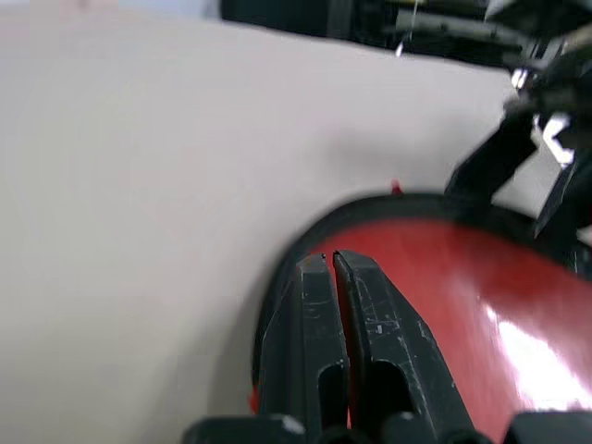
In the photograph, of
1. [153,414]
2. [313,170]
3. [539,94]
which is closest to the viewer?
[153,414]

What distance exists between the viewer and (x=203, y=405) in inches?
5.01

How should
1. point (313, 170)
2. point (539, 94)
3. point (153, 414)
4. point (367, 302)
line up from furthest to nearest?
point (313, 170) → point (539, 94) → point (153, 414) → point (367, 302)

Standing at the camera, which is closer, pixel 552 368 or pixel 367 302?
pixel 367 302

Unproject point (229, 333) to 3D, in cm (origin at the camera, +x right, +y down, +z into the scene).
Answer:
(-2.9, 4.6, 15.0)

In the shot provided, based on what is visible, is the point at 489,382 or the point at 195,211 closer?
the point at 489,382

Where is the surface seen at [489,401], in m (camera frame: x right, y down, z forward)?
(0.072, 0.067, 0.135)

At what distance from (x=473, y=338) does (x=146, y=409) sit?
132 millimetres

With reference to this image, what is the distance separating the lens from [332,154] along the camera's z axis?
28.4 cm

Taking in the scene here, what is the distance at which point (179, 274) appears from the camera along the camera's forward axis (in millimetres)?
171

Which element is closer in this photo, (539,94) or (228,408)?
(228,408)

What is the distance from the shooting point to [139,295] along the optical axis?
0.159 metres

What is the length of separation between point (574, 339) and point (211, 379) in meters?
0.160

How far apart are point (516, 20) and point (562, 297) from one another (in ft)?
0.458

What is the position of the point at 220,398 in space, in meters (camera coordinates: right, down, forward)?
(-0.028, 0.063, 0.130)

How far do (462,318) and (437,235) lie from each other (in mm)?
47

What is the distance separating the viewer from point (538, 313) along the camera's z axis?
169mm

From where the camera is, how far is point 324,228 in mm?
178

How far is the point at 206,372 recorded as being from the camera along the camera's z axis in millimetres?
137

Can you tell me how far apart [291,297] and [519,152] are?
196mm

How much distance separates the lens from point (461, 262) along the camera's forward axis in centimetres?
18.3

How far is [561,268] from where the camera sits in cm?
20.0

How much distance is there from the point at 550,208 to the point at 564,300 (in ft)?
0.149
